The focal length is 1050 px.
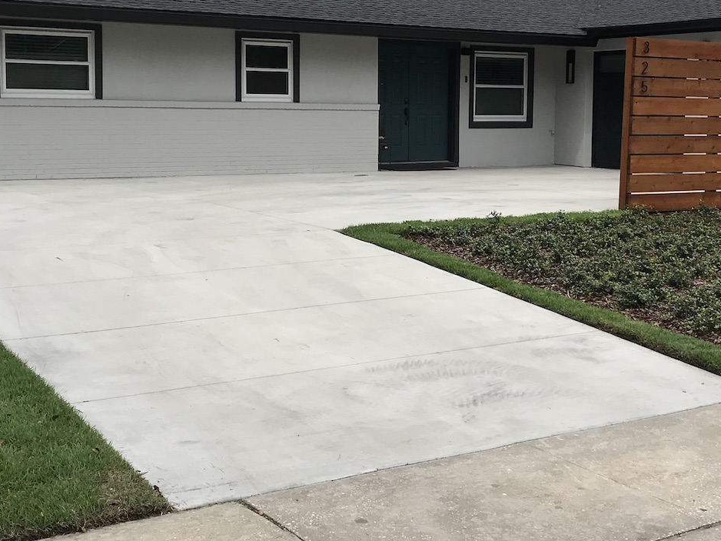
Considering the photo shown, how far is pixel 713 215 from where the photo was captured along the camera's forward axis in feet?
37.9

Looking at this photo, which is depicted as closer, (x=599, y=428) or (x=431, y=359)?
(x=599, y=428)

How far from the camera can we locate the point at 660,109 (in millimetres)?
11841

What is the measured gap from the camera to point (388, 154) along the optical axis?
765 inches

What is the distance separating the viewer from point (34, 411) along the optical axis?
5.10 m

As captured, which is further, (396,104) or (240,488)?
(396,104)

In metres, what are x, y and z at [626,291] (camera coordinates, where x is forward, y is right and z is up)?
(7.65, 1.94, -0.15)

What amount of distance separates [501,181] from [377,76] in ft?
11.4

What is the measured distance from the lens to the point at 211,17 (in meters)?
16.3

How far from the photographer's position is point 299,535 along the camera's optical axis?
3.90 m

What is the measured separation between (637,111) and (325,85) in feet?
24.9

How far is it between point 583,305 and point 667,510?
3443 millimetres

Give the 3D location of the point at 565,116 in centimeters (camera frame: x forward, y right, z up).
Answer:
(2092, 411, 309)

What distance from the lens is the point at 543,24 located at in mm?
19885

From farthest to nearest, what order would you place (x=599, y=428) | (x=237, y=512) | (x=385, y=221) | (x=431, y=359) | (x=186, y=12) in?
(x=186, y=12) → (x=385, y=221) → (x=431, y=359) → (x=599, y=428) → (x=237, y=512)

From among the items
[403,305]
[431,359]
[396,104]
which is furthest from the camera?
[396,104]

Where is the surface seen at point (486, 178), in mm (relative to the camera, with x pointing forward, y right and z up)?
(17193, 2065, 1506)

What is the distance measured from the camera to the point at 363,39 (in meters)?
18.4

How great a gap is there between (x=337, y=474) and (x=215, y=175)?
12828 millimetres

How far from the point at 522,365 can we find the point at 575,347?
0.55 metres

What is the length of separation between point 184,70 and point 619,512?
14.0 metres

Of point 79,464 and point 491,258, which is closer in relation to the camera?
point 79,464

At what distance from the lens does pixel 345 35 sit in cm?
1785
